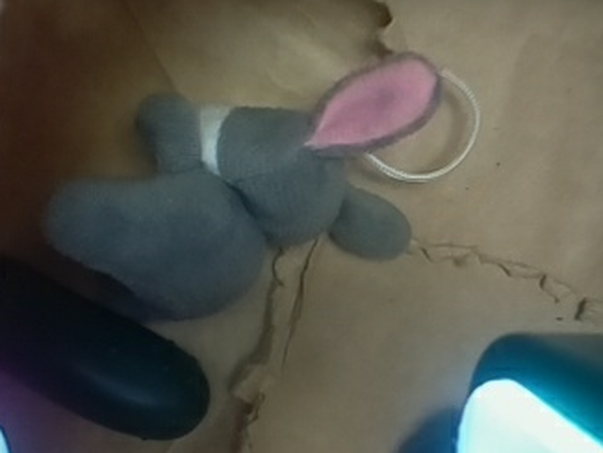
Work out how far point 325,329 is from the camera's viewpoint. Answer in centimetres. Just the number.
16.8

I want to know how far point 399,375 is from the camera. Answer in centimetres. Just the number.
17.3

I wonder if point 225,64 is further away from the camera than point 373,143.
yes

Is point 10,281 set back farther from the camera than point 557,116?
no

What depth would a depth sensor at the camera report for point 62,142 in centimetres? Just the number.
15.2

how far between point 399,375 and point 373,143
Answer in centimetres. Just the number.
7.8

I need the actual distance from point 225,64 to point 325,329, not the on-screen one. Answer in centimetres. Just the number.
7.4

